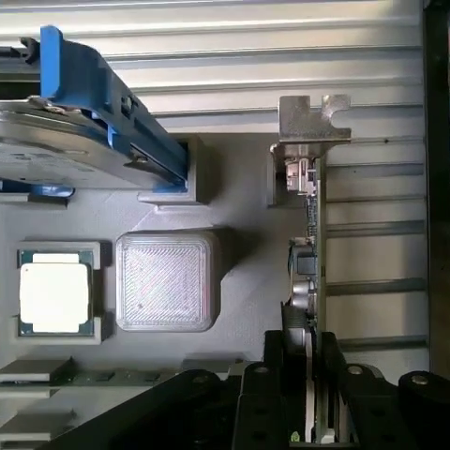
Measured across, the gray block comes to 0.03 metres.
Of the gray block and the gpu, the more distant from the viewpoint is the gpu.
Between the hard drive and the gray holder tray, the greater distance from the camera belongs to the gray holder tray.
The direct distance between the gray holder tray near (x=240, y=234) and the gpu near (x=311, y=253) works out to 0.10 metres.
